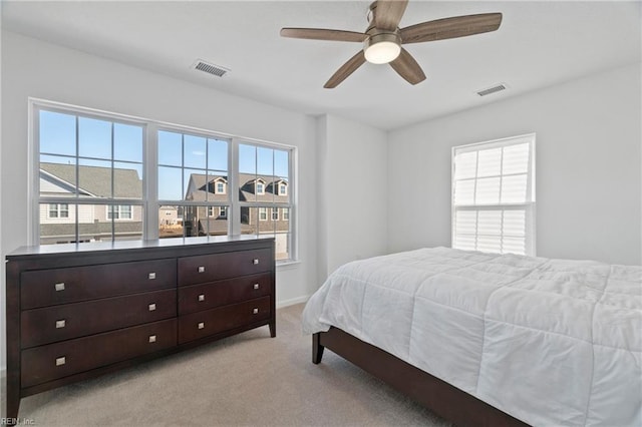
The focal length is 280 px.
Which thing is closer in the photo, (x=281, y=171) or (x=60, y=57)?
(x=60, y=57)

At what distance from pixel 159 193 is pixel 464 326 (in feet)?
9.73

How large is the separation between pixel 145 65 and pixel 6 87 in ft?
3.35

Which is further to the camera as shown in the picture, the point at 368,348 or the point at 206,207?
the point at 206,207

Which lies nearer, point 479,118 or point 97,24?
point 97,24

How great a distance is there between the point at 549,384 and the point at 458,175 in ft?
11.1

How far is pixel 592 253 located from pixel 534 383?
8.63 feet

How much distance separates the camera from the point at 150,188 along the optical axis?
289cm

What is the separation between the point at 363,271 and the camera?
6.79ft

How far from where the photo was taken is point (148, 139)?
113 inches

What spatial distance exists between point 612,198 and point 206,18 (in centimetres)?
406

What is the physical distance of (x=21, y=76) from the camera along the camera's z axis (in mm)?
2238

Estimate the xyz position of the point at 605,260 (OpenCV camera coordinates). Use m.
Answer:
(2.88, 0.47, 2.86)

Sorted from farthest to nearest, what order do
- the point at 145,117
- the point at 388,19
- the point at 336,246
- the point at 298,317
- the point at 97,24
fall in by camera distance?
the point at 336,246 > the point at 298,317 > the point at 145,117 > the point at 97,24 > the point at 388,19

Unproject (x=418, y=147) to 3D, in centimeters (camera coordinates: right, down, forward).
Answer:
(156, -105, 450)

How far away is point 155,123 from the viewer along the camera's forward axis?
291 centimetres

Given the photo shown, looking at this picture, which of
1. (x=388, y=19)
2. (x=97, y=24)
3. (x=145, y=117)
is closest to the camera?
(x=388, y=19)

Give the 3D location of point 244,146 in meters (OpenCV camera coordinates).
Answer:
(-0.98, -0.85, 3.60)

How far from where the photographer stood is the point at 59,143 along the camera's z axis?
2486 mm

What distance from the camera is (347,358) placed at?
206 cm

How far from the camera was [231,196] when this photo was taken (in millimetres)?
3465

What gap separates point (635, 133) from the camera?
2725mm

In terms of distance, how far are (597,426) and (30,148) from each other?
3.83 metres
